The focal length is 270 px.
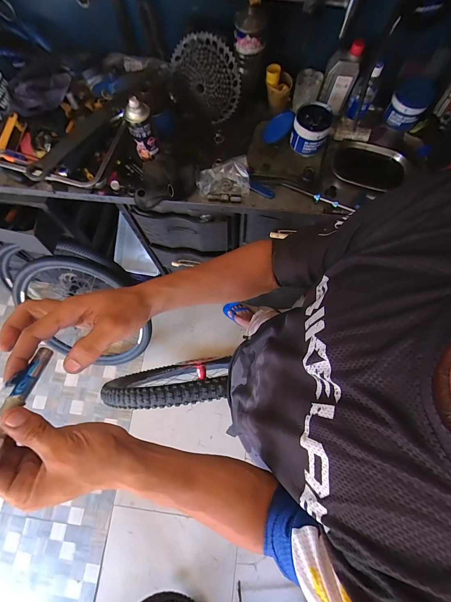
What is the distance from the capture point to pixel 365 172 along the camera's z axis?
859mm

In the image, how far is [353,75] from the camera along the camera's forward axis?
726 mm

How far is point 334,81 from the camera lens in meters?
0.743

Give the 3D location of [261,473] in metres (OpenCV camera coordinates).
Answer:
(0.052, 0.246, 0.384)

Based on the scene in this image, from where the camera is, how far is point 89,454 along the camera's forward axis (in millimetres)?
252

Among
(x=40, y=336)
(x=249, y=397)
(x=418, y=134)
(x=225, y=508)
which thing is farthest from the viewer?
(x=418, y=134)

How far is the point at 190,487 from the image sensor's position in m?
0.310

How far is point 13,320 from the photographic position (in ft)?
0.942

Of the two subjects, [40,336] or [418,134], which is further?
[418,134]

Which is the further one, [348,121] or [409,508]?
[348,121]

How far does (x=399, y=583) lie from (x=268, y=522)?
19.8cm

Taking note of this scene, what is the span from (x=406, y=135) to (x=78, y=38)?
0.993m

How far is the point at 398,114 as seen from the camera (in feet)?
2.552

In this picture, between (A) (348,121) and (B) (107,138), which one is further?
(A) (348,121)

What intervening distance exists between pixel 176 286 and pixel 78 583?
1.664 m

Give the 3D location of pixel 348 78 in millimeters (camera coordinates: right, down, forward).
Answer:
(335, -604, 734)

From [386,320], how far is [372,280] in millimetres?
46

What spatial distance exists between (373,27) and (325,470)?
3.111ft

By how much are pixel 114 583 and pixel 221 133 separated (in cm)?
182.4

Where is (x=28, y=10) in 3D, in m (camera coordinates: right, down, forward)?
(-0.510, -0.750, 0.700)

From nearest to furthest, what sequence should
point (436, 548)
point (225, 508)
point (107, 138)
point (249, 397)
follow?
point (436, 548)
point (225, 508)
point (249, 397)
point (107, 138)

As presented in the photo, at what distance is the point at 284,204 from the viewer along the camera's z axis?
743 mm

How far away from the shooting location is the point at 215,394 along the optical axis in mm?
734
